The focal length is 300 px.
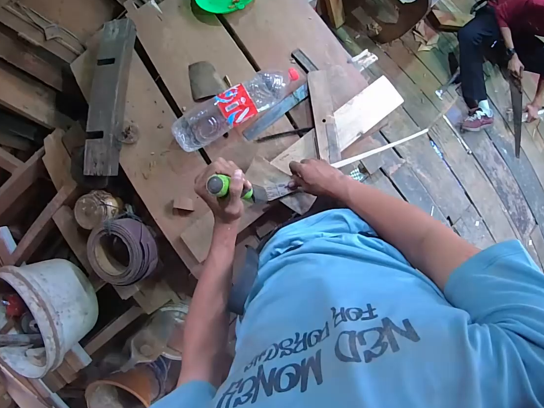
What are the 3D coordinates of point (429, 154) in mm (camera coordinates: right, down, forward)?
(815, -246, 1398)

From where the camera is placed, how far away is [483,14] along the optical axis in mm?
1236

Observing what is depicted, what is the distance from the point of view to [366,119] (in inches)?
27.68

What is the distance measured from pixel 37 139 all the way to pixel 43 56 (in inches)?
18.57

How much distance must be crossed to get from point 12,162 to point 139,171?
63.7 centimetres

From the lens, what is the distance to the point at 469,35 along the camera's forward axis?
1196 mm

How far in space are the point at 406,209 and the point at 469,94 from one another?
4.649 ft

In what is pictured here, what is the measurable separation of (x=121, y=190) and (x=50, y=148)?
34.9 cm

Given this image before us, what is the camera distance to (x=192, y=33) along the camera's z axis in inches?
27.53

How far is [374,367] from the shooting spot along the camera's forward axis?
17.1cm

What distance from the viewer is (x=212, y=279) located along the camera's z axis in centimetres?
45.5

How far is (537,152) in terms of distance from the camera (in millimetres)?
1360

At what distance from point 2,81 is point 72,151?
1.157ft

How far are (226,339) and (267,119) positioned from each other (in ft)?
1.639

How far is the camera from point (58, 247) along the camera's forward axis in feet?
3.946

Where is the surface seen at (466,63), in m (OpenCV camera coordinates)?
(1.061, -0.744, 1.253)

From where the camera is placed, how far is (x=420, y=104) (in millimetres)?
1380

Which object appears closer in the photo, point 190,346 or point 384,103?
point 190,346

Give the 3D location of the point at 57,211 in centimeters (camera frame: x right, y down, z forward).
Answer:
(-66.9, 2.9, 77.4)
